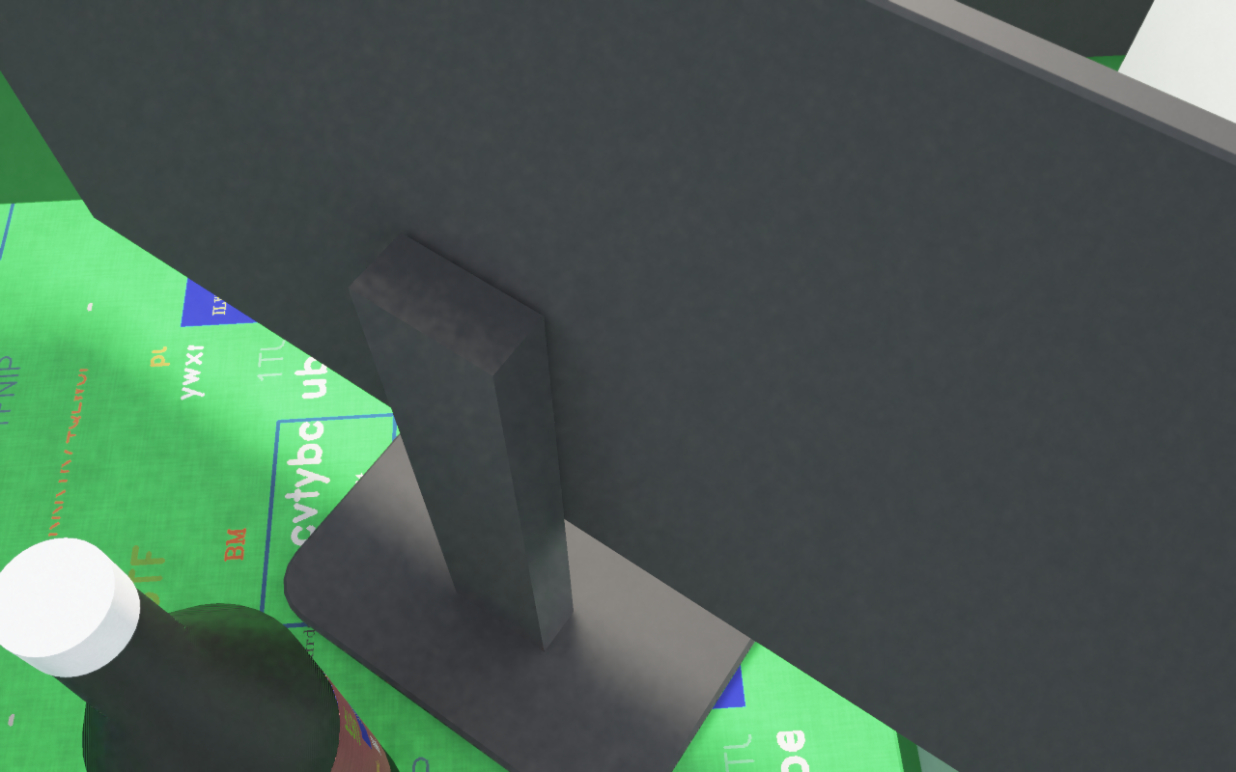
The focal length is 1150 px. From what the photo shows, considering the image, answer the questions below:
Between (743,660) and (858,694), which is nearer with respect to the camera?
(858,694)

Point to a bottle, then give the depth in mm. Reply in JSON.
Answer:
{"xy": [176, 675], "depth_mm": 320}

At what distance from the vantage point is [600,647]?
569mm

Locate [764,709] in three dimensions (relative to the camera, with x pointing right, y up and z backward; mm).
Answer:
(71, -158, -564)

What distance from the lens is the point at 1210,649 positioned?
271 millimetres

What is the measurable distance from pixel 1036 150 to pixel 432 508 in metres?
0.34

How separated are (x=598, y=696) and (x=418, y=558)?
117 mm

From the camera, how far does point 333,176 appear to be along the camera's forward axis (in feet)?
1.18

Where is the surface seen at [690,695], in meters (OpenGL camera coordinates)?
(0.035, -0.149, -0.557)

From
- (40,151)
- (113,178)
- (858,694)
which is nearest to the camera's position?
(858,694)

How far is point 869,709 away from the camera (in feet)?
1.44

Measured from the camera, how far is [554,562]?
49.8 cm

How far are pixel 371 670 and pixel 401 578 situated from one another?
48 millimetres

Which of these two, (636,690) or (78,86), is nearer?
(78,86)

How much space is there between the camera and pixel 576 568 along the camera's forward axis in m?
0.59

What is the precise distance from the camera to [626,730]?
549mm

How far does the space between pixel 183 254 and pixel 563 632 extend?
0.831 feet

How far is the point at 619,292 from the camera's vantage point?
0.31 meters
